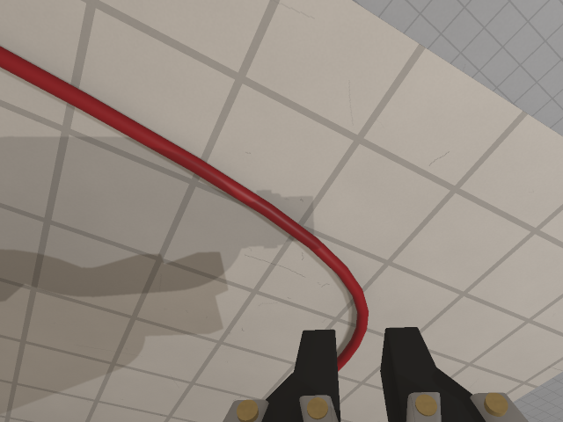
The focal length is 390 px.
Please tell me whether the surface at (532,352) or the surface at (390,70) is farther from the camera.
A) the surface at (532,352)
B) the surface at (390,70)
A
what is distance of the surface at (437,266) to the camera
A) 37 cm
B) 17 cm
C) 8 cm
B
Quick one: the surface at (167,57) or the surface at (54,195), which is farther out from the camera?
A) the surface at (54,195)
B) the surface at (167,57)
A
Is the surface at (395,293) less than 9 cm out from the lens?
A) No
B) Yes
A
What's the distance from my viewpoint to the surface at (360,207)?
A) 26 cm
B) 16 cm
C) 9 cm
B
